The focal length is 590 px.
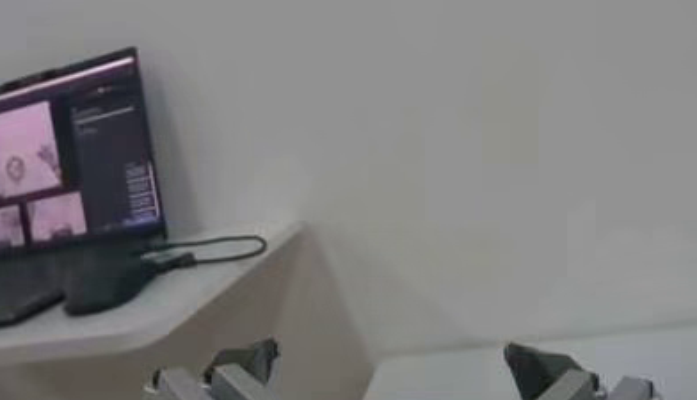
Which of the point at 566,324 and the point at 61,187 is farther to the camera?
the point at 61,187

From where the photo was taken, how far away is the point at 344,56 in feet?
2.35

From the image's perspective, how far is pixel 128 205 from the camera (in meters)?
0.79

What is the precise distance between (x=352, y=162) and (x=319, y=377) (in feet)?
0.98

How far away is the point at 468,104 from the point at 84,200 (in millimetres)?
532

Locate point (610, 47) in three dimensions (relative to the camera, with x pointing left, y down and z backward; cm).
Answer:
(-28.6, -16.6, -62.7)

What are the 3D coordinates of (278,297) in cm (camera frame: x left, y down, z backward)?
(9.4, 13.2, -79.7)

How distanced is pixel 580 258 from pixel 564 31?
0.26 meters

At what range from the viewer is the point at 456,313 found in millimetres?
724

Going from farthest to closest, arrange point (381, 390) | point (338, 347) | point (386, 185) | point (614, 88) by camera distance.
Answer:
point (338, 347) → point (386, 185) → point (381, 390) → point (614, 88)

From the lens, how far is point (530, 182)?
0.67 m

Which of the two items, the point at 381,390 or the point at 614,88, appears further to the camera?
the point at 381,390

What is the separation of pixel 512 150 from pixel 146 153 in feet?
1.54

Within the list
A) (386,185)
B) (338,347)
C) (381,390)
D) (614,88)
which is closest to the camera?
(614,88)

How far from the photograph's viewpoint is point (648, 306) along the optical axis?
65.4 cm

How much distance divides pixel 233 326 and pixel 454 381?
32.9 centimetres

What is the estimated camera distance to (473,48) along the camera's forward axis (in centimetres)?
67.0

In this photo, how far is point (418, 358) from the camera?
727mm

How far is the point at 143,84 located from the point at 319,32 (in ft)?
0.81

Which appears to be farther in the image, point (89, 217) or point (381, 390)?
point (89, 217)

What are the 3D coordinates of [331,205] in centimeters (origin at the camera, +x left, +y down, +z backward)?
(2.1, 0.7, -75.3)

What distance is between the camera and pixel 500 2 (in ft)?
2.14

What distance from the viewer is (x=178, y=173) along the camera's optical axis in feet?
2.67
